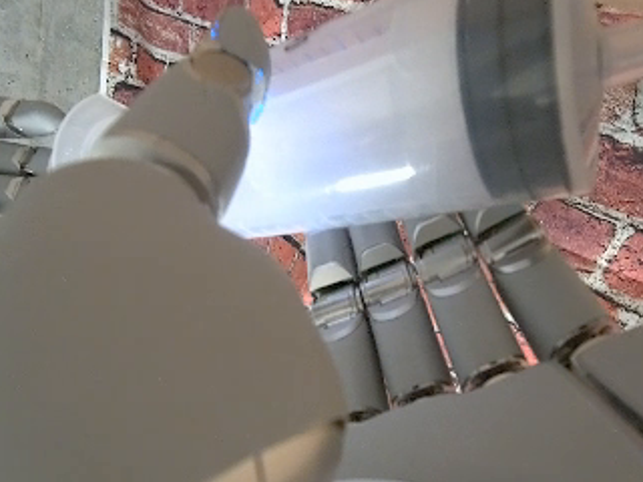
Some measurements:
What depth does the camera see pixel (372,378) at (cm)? Maybe 11.0 centimeters.
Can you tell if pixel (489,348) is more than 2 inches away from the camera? Yes.
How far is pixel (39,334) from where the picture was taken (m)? Its depth is about 0.044 meters.
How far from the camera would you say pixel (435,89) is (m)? It's roughly 0.095 meters from the lens.
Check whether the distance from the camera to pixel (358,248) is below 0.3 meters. Yes.
